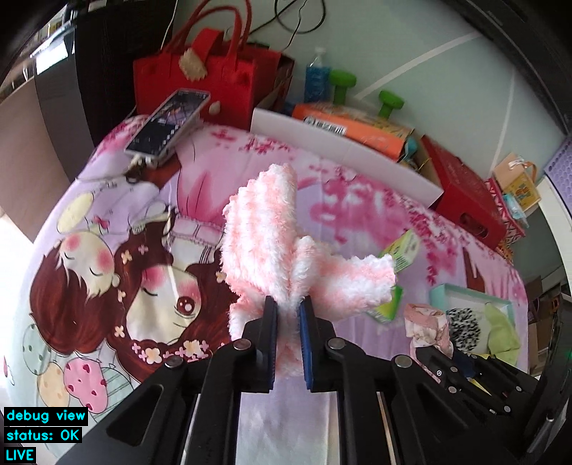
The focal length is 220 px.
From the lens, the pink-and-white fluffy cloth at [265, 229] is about 130mm away.
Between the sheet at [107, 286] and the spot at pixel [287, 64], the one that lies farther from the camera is the spot at pixel [287, 64].
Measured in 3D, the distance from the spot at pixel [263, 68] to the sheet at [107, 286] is 405mm.
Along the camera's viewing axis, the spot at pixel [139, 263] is 192mm out.
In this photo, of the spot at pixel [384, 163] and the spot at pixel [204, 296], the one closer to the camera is the spot at pixel [204, 296].
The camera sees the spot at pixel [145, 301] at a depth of 180mm.
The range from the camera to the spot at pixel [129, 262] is 188mm.
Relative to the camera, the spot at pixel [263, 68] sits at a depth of 296mm.
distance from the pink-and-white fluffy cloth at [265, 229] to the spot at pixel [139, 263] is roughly 155mm
